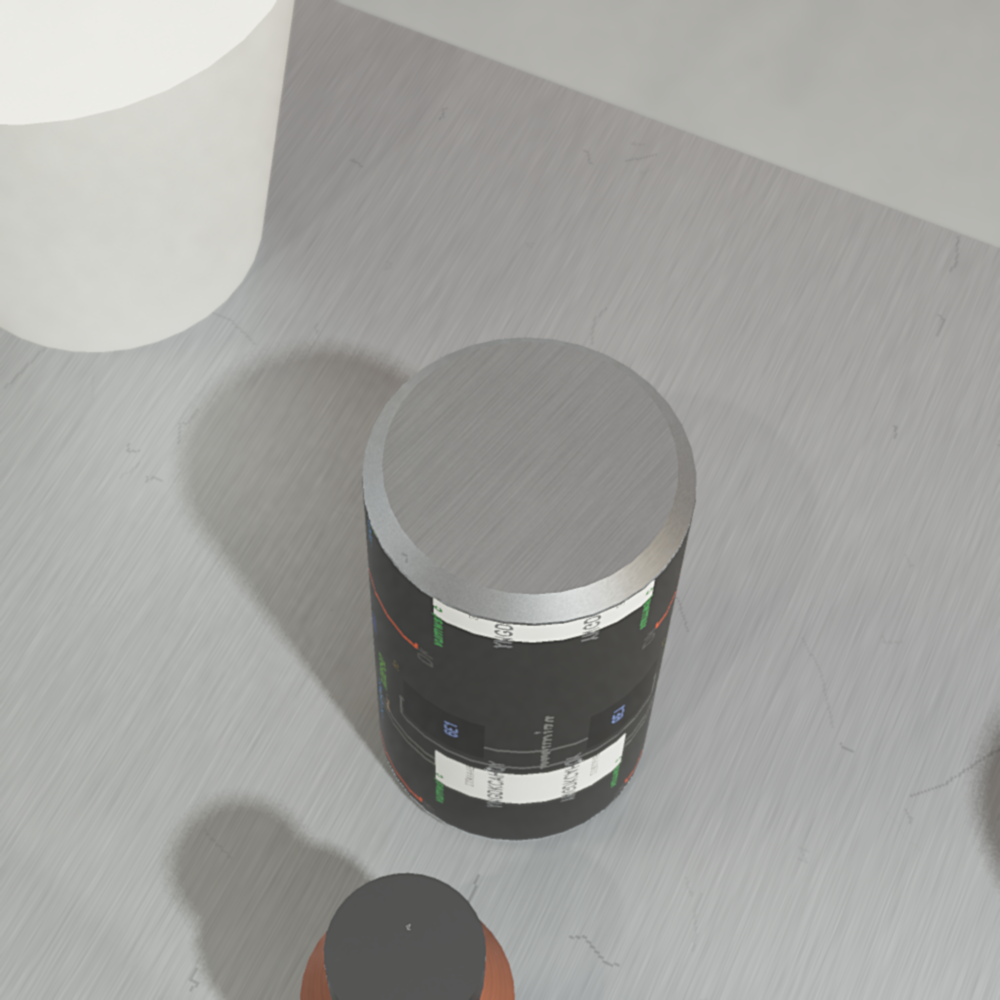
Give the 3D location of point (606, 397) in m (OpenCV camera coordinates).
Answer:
(0.021, -0.020, 0.398)

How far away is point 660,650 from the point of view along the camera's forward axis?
428 mm

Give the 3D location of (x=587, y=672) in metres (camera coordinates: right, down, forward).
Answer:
(0.018, 0.035, 0.400)

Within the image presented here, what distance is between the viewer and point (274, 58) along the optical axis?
483 mm

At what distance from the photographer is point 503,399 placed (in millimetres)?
397

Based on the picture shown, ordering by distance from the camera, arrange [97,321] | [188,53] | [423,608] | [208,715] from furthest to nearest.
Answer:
[97,321], [208,715], [188,53], [423,608]

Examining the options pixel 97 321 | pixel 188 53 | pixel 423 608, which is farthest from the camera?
pixel 97 321

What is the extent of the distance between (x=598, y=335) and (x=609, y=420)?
163 millimetres

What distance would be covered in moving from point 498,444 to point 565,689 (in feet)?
0.172

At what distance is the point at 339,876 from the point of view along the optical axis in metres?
0.473

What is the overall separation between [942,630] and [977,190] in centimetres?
93.4

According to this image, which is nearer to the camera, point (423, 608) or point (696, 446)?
point (423, 608)

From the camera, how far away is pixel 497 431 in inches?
15.48

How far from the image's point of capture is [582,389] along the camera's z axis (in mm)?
399

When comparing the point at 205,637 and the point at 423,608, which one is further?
the point at 205,637

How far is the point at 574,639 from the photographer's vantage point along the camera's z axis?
1.262 feet

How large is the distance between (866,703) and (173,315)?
0.211 m

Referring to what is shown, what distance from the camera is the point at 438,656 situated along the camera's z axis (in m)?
0.400

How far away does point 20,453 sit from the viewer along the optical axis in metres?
0.531

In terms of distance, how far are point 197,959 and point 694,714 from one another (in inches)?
5.30

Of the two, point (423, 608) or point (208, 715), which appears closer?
point (423, 608)

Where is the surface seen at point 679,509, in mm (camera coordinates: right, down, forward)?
(35, 2, 387)

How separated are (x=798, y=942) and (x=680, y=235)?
21.0cm
